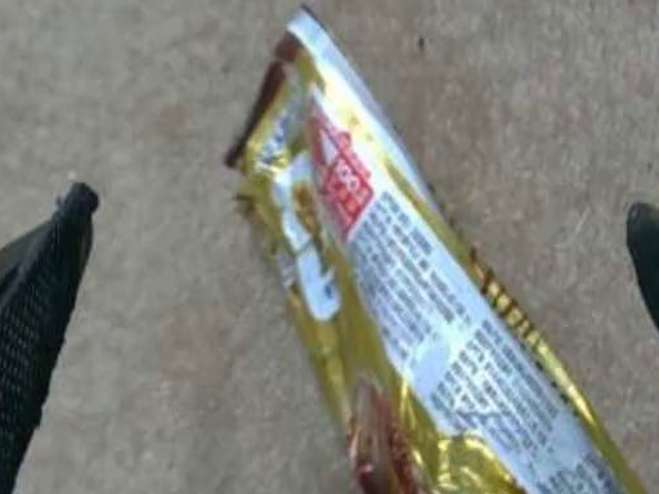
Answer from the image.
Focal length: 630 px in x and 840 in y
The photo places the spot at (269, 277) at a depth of 21.7 centimeters.
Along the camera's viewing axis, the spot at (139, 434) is 21.4 centimeters out.
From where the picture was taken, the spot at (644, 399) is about 20.1 centimeters away.
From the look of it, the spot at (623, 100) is 20.9 centimeters from the camera.
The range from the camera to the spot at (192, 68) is 22.6 centimeters.
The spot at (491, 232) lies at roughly 20.9 centimeters from the camera.
